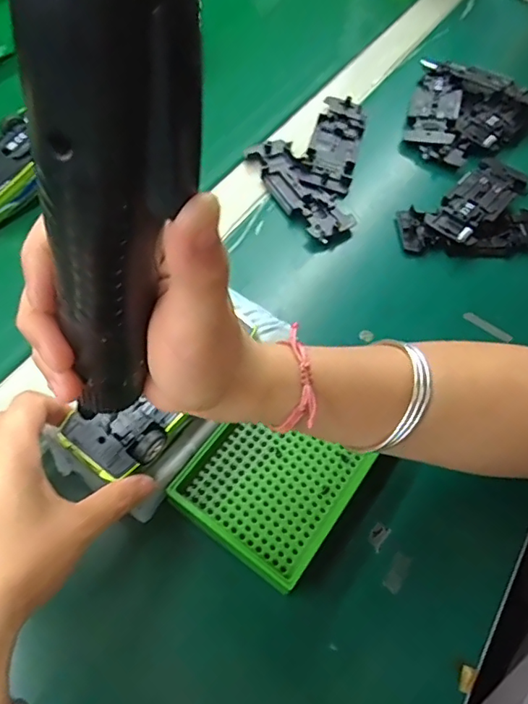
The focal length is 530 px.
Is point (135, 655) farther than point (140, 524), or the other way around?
point (140, 524)

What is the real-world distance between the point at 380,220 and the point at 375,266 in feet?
0.166

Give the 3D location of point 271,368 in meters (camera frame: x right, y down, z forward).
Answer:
(0.003, 0.007, 0.231)

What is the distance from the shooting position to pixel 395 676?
0.968ft

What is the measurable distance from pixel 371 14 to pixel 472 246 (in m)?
0.558

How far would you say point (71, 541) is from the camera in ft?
0.801

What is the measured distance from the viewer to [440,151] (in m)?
0.509

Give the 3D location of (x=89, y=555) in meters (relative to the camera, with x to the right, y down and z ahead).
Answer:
(-0.101, 0.118, 0.307)

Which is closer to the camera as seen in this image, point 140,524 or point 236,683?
point 236,683

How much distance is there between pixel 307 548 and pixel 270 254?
23.8 cm

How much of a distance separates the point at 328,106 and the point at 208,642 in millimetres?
477

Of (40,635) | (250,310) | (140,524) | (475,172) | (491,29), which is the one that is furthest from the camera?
(491,29)

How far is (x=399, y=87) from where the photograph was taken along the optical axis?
563 millimetres

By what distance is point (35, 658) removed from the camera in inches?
10.93

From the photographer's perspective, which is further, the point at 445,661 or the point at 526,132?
the point at 526,132

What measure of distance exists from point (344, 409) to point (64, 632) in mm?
196

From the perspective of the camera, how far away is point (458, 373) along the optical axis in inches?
10.87

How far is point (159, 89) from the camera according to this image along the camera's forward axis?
118 mm

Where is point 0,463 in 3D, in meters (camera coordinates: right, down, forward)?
(-0.120, 0.051, 0.243)

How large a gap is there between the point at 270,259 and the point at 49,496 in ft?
0.855

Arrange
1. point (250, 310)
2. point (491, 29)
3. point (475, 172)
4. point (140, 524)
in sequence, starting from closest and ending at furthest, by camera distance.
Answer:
1. point (140, 524)
2. point (250, 310)
3. point (475, 172)
4. point (491, 29)

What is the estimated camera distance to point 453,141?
20.02 inches

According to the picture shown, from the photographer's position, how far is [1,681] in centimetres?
20.4
